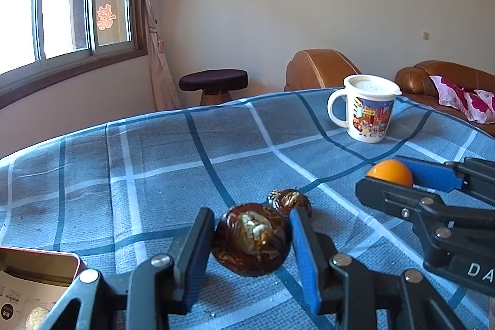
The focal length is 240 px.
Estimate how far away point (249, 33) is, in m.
2.212
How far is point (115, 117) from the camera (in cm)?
164.3
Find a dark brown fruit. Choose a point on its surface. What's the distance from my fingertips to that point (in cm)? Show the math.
Where the fingertips would meet: at (251, 215), depth ≈ 13.1 cm
Dark brown fruit: at (253, 236), depth ≈ 10.6 cm
Forward = object depth − fingertip depth = 10.6 − 13.1 = -2.5 cm
Right of the fingertips ≈ 0.1 cm
Down from the fingertips ≈ 0.4 cm
Total distance = √(forward² + right² + down²) = √((-2.5)² + 0.1² + 0.4²) = 2.5 cm
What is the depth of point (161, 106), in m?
2.287
